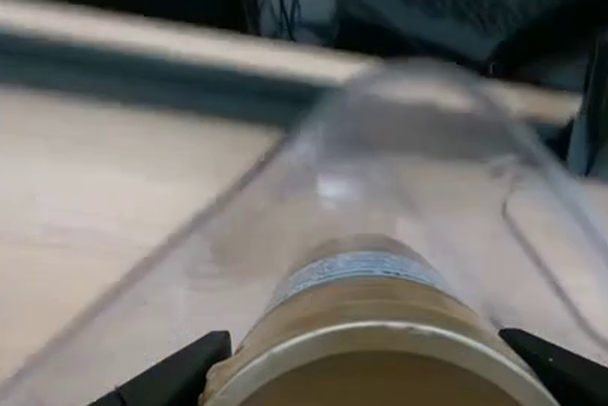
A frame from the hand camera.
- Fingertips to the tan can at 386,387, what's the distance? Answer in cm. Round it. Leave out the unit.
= 4
